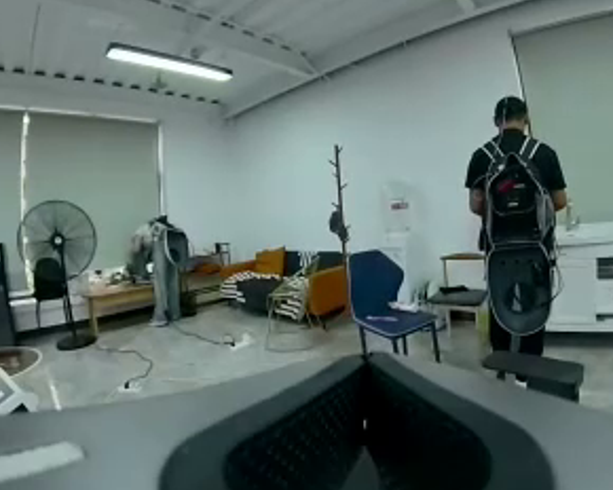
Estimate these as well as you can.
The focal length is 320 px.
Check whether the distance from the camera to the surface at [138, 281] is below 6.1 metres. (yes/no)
Yes.
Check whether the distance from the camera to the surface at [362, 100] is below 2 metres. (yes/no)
No.
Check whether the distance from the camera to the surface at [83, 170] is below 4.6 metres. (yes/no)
Yes.
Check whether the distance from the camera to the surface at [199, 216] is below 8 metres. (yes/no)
Yes.
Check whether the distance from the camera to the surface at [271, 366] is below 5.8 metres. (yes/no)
Yes.
